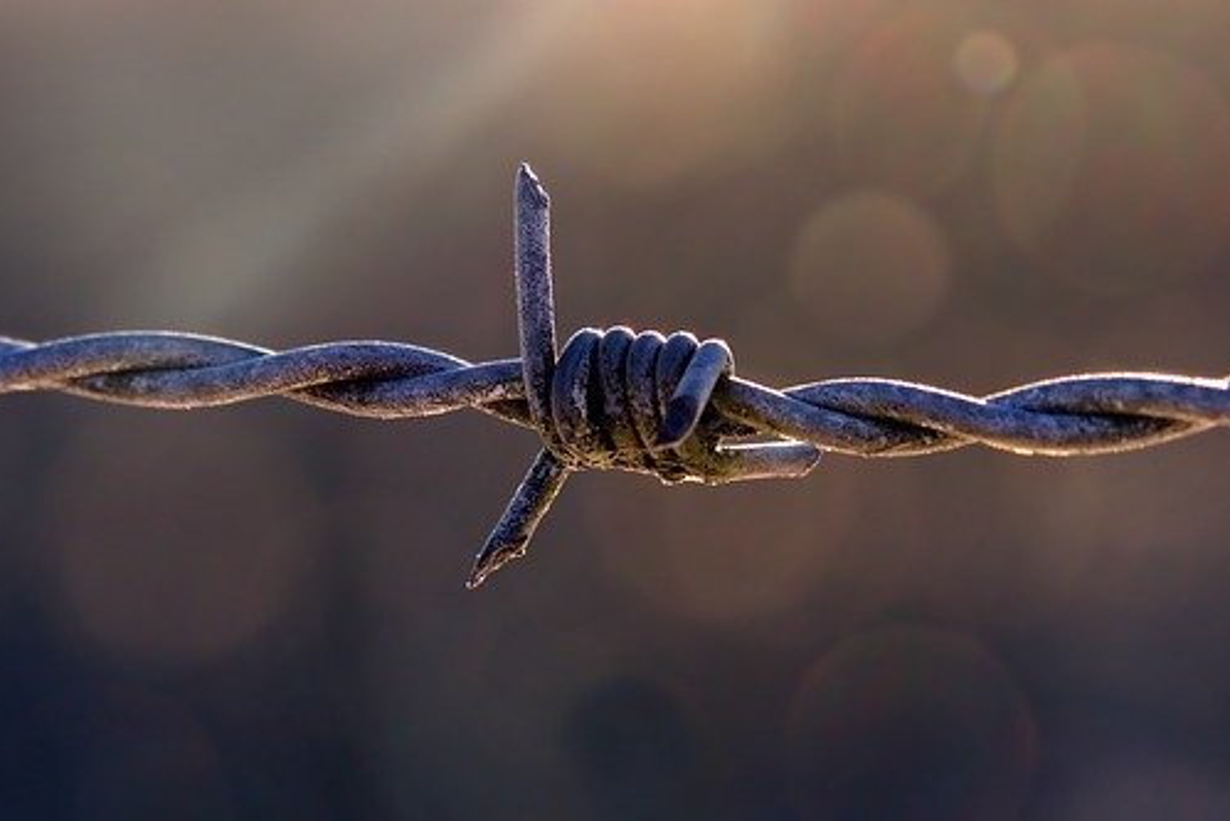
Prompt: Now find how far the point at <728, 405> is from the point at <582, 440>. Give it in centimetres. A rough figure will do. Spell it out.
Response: One centimetre.

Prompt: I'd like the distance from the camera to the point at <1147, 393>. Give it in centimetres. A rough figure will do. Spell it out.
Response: Fifteen centimetres.

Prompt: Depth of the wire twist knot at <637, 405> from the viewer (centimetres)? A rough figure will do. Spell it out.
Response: Fifteen centimetres.

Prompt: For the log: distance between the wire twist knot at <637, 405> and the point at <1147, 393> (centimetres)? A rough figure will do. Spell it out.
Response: Three centimetres.

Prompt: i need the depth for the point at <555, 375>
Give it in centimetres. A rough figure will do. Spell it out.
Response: Sixteen centimetres.

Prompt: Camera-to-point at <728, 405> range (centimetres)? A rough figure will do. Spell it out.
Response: Fifteen centimetres.

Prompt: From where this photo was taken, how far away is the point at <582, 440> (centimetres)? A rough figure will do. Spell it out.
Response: Fifteen centimetres.

